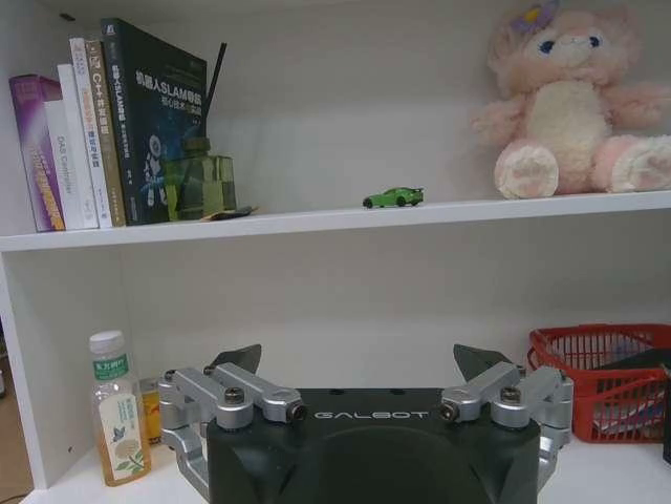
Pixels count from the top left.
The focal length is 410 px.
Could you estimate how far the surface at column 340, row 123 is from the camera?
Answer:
68.6 centimeters
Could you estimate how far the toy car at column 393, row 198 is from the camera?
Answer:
52.5 centimeters
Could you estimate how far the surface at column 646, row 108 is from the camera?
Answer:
52.5 centimeters
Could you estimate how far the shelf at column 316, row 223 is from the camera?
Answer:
47.4 centimeters
